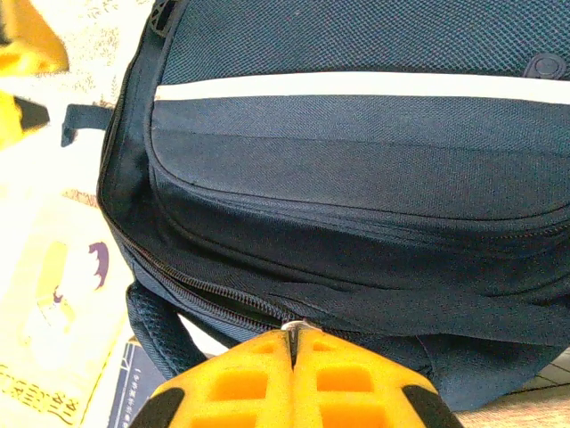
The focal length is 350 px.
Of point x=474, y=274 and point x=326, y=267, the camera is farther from point x=326, y=267.
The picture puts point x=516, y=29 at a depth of 13.0 cm.
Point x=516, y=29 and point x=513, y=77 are 1.8 cm apart.
